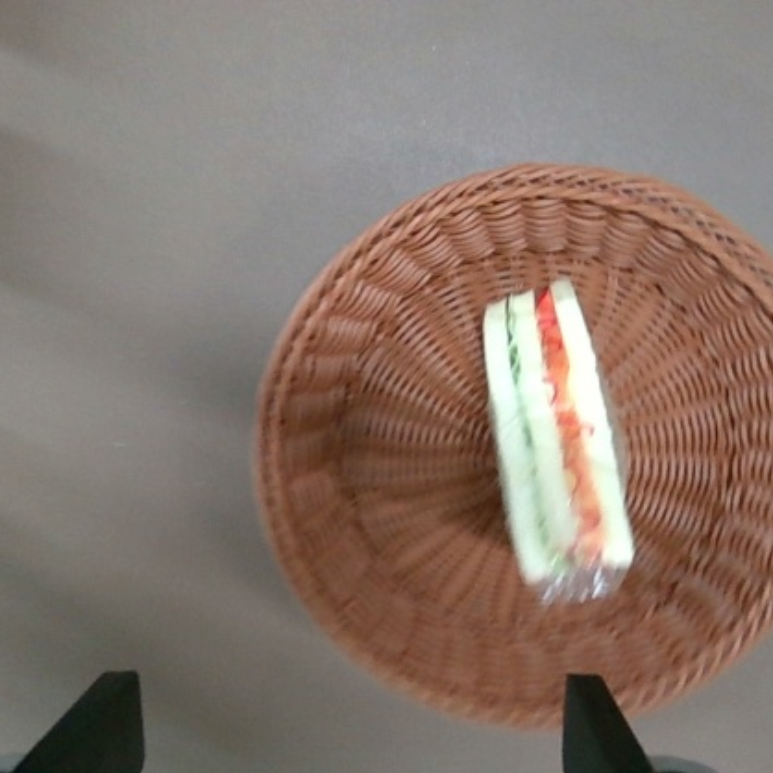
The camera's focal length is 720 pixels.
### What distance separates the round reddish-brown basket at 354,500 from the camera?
Roughly 41.6 centimetres.

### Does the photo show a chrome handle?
No.

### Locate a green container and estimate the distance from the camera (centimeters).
Green container not found.

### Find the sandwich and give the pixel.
555,444

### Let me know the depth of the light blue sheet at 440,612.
Light blue sheet not found.

